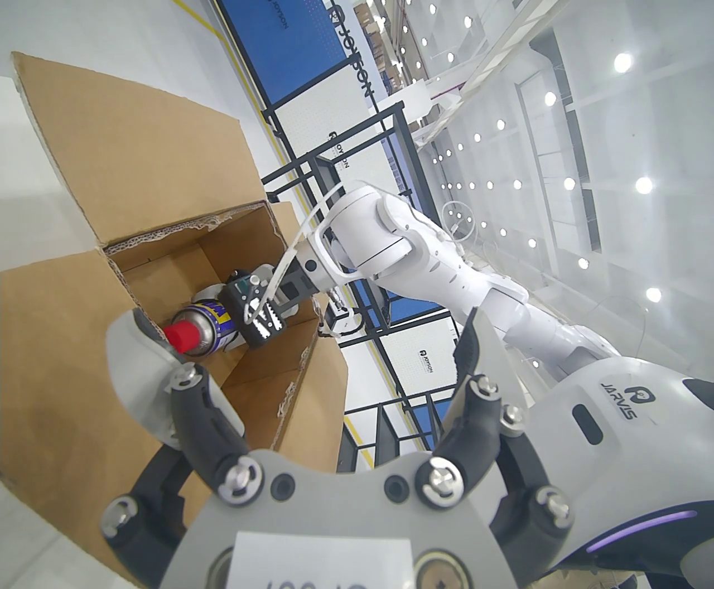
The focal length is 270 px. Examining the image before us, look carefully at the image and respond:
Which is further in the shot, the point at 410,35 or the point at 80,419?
the point at 410,35

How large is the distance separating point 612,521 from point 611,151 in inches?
201.54

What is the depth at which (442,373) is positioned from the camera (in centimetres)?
342.1

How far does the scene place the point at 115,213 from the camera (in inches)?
6.89

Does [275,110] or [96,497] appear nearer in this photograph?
[96,497]

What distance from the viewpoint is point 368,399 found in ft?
9.580

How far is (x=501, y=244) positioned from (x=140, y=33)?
252.41 inches

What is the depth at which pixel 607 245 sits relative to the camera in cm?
394.6

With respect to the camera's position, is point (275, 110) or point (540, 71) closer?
point (275, 110)

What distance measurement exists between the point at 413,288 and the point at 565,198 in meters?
5.441

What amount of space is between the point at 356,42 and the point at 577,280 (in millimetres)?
5011

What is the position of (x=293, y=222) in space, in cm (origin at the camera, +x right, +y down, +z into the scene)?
(-9.3, -14.9, 51.8)

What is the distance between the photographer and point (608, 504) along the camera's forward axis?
295mm

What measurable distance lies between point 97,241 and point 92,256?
2.1cm

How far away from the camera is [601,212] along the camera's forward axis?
384.6cm

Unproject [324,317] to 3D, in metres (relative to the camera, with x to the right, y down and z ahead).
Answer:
(-0.032, 0.035, 0.517)

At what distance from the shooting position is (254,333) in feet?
1.122

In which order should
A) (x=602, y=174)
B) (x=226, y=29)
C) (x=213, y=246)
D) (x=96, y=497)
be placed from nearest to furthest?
(x=96, y=497) → (x=213, y=246) → (x=226, y=29) → (x=602, y=174)

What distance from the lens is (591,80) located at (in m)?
3.120

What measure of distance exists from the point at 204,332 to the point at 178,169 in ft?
0.561

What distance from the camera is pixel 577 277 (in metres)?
4.500

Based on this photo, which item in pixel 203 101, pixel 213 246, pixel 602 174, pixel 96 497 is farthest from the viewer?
pixel 602 174

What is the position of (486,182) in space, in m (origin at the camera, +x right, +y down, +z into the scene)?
(3.026, -2.449, 5.454)
